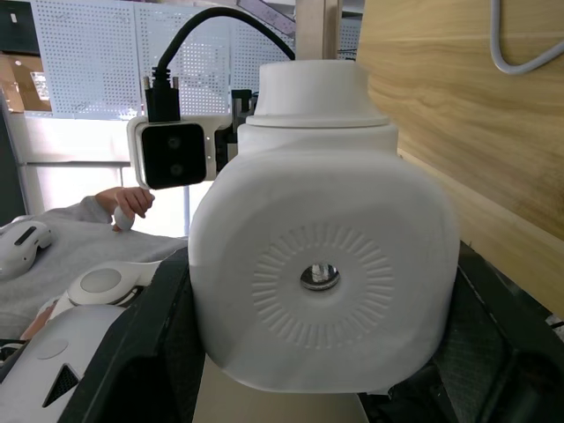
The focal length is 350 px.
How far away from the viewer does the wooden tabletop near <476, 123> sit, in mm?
348 mm
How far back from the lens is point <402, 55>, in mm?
483 mm
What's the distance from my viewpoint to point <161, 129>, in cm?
22.2 cm
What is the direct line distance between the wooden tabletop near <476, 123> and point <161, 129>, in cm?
30.7 cm
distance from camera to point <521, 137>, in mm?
297 mm
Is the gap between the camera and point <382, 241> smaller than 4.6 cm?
No
